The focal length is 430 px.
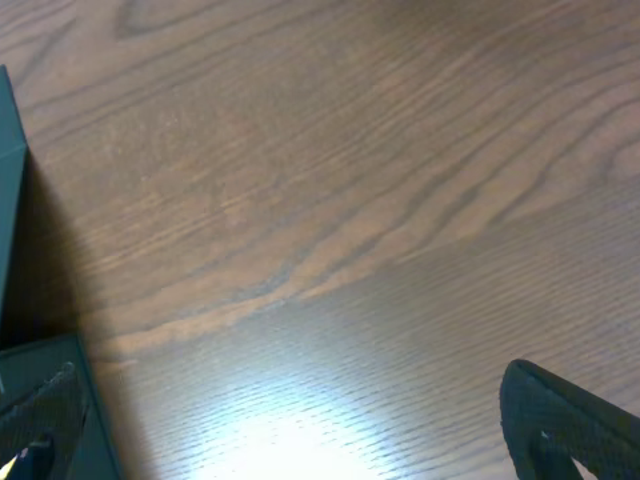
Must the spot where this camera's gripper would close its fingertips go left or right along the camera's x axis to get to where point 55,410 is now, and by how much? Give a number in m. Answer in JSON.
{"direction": "left", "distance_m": 0.046}

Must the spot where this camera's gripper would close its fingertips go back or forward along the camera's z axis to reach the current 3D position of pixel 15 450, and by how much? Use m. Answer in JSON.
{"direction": "back", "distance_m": 0.022}

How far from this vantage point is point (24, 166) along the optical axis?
0.342 metres

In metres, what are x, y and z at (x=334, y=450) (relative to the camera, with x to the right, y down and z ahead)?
(0.010, 0.152, 0.314)

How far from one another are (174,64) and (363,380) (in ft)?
0.923

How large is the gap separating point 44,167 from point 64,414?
33.3 cm

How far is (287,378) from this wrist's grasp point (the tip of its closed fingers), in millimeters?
235

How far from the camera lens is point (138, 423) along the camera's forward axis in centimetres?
33.4

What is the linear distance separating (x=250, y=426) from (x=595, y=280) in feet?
0.847

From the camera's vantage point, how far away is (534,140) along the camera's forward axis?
29.8 centimetres

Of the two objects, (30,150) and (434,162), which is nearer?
(434,162)

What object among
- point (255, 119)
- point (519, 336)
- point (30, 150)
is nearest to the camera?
point (519, 336)

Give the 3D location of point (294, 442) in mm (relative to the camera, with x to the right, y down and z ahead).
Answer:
(-20, 149, 318)

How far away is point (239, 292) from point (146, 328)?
0.275ft

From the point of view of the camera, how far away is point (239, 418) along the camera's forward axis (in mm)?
323

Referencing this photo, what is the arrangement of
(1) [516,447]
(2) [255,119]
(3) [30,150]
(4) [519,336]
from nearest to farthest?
(1) [516,447] < (4) [519,336] < (2) [255,119] < (3) [30,150]

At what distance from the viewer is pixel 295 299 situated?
0.318 metres

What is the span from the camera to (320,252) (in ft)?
1.038

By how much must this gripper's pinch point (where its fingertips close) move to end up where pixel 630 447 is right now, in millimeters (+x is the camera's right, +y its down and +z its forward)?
(50, -6, -32)

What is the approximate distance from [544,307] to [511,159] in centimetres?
10.0

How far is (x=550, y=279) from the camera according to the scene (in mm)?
296

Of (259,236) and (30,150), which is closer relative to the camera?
(259,236)

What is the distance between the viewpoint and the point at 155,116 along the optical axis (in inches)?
13.19

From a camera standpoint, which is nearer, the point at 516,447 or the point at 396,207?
the point at 516,447

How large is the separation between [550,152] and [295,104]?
0.579 ft

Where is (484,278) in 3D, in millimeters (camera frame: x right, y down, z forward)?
(110, 26, 301)

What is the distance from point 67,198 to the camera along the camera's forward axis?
34.5cm
